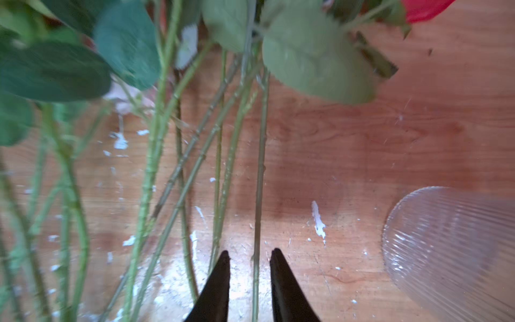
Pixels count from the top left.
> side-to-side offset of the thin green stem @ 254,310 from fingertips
Right: 0.4 cm.
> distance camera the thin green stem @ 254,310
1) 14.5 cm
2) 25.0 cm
1
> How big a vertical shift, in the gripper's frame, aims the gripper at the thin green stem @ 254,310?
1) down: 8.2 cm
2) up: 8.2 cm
1
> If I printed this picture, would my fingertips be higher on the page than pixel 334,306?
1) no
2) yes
2
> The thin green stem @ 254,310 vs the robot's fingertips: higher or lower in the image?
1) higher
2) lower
2
